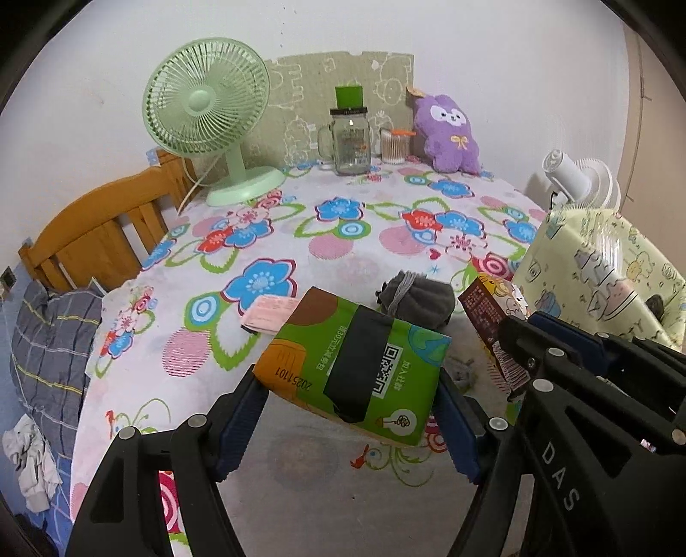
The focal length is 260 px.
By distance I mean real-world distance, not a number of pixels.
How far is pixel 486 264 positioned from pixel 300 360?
254mm

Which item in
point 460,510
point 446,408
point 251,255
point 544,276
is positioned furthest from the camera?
point 251,255

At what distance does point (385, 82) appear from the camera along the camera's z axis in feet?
1.495

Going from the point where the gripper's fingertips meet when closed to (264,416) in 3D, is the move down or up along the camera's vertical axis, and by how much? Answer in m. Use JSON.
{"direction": "down", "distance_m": 0.049}

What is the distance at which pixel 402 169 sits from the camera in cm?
50.2

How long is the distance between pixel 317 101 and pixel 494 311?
0.593m

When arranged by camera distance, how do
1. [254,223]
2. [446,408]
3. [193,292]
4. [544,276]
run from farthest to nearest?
[254,223] > [193,292] > [544,276] > [446,408]

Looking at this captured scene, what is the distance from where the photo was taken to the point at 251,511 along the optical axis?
11.9 centimetres

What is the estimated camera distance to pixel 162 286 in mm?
283

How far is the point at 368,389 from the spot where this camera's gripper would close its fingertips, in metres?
0.038

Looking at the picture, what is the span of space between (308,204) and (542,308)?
0.354 metres

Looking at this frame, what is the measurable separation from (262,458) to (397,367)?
120 millimetres

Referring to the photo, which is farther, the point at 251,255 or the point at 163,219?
the point at 163,219

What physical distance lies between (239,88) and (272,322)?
1.159 ft

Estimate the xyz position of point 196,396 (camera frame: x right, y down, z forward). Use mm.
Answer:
(-122, 79, 180)

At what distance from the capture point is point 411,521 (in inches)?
4.41

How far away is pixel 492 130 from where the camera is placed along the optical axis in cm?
54.9

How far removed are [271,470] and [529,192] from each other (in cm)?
101.0

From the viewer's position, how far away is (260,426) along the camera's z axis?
0.537 ft

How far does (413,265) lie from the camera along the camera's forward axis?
0.274m

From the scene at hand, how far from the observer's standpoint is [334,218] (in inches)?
14.05

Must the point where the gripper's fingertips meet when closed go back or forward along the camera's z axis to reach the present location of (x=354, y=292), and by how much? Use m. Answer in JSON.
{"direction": "forward", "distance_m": 0.120}

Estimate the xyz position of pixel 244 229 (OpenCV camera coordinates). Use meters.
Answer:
(-0.149, -0.104, 0.360)

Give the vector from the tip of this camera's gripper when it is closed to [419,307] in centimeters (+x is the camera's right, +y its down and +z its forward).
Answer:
(5.5, -2.9, 6.1)

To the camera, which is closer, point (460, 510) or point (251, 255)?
point (460, 510)

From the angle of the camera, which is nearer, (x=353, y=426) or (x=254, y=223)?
(x=353, y=426)

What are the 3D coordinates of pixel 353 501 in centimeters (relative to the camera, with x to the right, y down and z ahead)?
(0.5, 12.2, 12.5)
